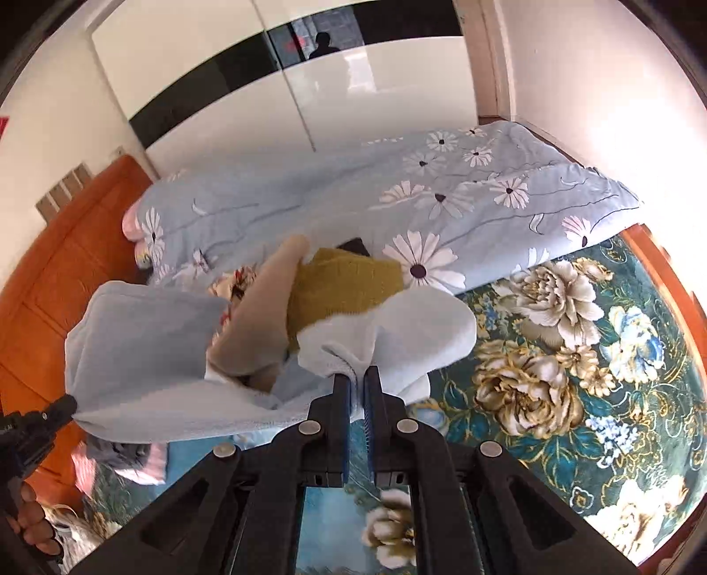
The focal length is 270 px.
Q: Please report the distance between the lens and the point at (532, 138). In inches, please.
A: Roughly 31.2 inches.
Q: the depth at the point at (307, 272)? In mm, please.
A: 538 millimetres from the camera.
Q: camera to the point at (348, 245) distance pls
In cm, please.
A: I'd estimate 63.3 centimetres.
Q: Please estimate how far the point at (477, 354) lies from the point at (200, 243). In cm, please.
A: Close to 90.9 centimetres.
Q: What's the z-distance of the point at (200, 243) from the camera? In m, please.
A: It's 0.842 metres away.
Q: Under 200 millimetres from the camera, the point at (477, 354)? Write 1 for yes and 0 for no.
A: 0
